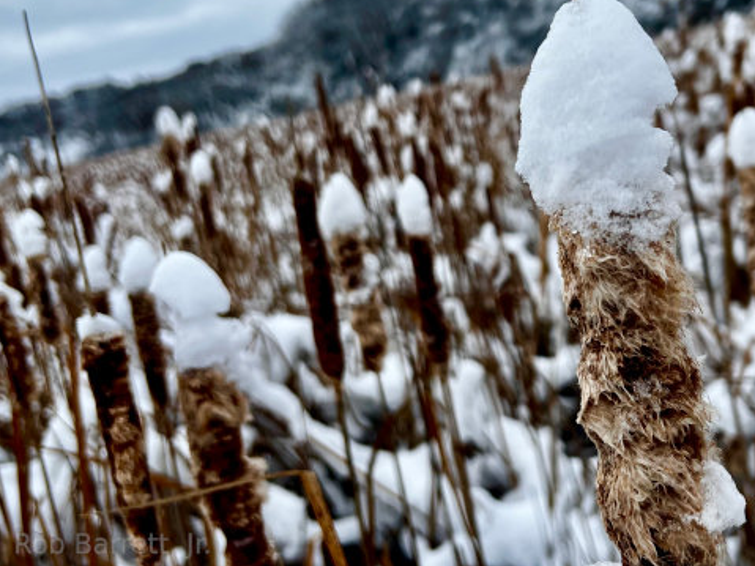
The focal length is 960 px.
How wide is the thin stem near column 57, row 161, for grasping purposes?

0.3 cm

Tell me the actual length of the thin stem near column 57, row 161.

14.0 cm

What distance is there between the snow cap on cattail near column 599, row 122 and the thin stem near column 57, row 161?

26.3 cm

